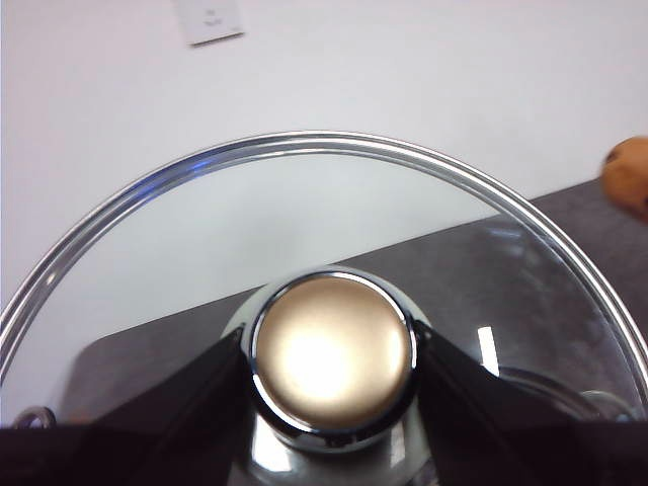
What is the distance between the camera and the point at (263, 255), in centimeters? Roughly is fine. ~92 centimeters
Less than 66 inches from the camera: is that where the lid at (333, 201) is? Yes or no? Yes
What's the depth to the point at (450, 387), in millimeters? ~96 millimeters
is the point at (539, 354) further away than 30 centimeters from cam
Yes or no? Yes
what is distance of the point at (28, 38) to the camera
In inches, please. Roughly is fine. ~26 inches
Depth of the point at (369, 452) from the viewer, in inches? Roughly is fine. ~4 inches
